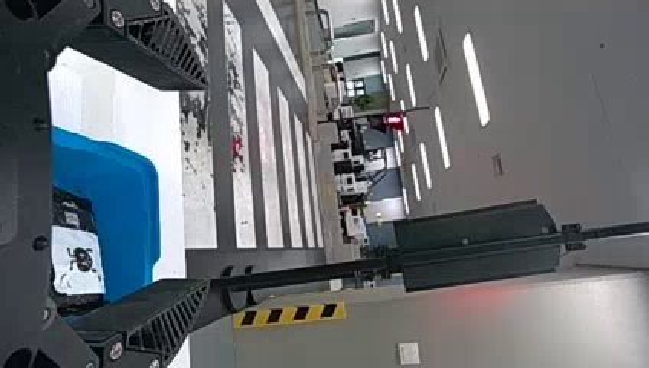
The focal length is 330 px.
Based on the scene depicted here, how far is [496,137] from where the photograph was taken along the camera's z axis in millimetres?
4044

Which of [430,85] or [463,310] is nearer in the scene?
[463,310]

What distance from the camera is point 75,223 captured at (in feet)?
1.06

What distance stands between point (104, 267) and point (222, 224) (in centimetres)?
207.0

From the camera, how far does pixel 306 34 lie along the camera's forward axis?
7.04 m

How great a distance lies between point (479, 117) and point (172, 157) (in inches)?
181.62

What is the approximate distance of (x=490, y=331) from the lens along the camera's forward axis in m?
2.01

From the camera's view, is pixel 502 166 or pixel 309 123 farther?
pixel 309 123

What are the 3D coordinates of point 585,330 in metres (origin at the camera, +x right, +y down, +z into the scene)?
(1.505, 0.871, 1.941)

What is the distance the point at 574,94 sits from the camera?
2.46 meters

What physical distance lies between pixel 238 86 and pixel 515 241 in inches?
101.07

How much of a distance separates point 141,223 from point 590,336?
2.48m

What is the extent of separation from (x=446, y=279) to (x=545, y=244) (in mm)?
445

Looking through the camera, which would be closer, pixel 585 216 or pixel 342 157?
pixel 585 216

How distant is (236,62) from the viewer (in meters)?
3.08

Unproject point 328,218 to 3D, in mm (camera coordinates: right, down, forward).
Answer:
(-30, 748, 6939)

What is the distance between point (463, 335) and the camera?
2.03 metres

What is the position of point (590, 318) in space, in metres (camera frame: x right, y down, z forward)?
(1.542, 0.803, 1.953)

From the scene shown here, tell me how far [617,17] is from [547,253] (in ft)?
5.23

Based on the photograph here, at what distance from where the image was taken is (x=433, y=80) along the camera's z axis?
6.57 m

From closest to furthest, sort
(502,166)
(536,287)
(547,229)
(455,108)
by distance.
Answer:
1. (547,229)
2. (536,287)
3. (502,166)
4. (455,108)

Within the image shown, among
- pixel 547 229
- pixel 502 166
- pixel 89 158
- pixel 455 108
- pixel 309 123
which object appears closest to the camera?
pixel 89 158

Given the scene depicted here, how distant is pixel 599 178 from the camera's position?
91.69 inches
